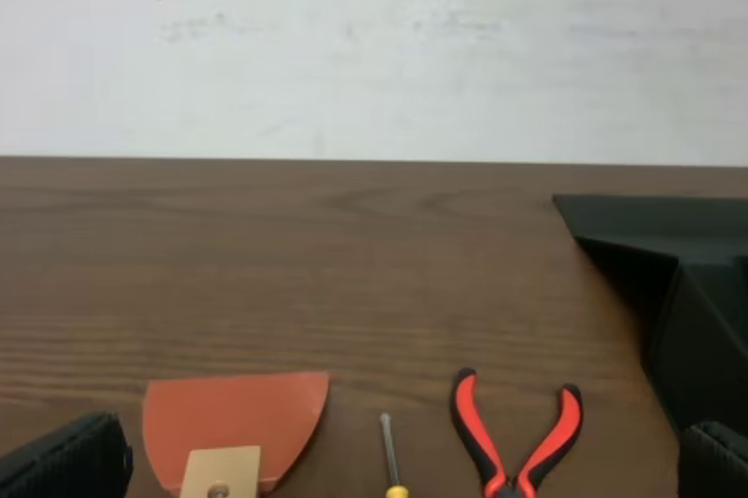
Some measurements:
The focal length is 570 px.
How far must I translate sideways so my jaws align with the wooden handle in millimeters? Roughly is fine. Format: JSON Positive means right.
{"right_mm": -86}
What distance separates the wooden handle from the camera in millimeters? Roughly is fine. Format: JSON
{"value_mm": 257}
